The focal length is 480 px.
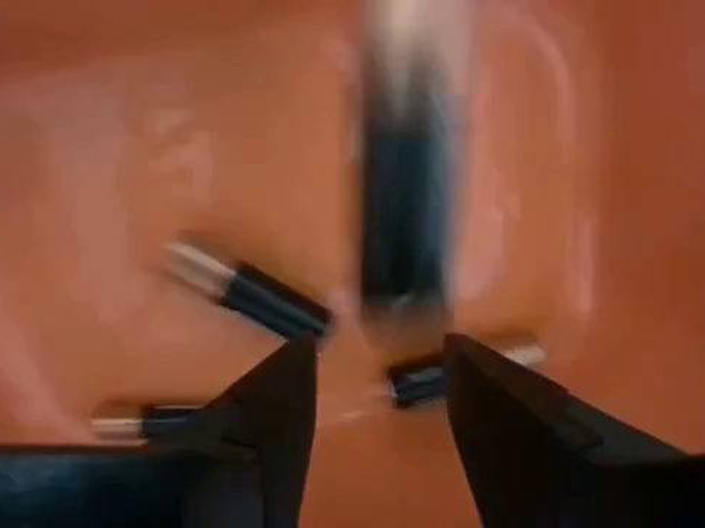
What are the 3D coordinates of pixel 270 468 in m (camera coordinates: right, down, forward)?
(-0.011, 0.027, 0.062)

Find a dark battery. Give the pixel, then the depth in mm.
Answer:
(403, 198), 123 mm

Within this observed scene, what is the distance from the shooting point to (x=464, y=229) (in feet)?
0.444

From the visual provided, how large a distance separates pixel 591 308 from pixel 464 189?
5.6 cm

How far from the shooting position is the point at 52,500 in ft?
0.116

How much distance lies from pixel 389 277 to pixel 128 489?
0.321 feet

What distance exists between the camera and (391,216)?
124 mm

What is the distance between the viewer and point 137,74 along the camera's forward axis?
0.115 m

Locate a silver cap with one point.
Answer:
(201, 270)

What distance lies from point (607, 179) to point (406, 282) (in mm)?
62

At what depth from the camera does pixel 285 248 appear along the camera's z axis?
5.11 inches

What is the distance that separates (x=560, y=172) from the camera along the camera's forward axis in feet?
0.442

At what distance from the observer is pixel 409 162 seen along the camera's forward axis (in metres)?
0.121

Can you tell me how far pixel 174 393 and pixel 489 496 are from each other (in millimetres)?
95

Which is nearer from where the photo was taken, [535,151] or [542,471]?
[542,471]

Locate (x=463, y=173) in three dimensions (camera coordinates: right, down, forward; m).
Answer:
(0.030, -0.024, 0.130)

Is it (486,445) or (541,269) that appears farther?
(541,269)

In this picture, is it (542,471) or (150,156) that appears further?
(150,156)

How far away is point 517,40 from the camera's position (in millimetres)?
124
